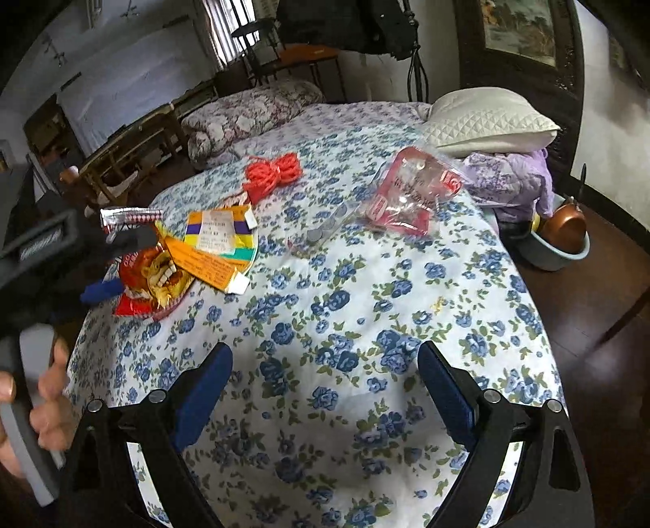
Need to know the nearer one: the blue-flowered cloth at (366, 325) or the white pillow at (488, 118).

the blue-flowered cloth

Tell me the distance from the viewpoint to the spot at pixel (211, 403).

8 centimetres

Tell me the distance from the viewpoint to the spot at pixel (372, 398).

12 centimetres

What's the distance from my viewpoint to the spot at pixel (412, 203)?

19 centimetres

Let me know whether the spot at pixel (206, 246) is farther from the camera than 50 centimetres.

no

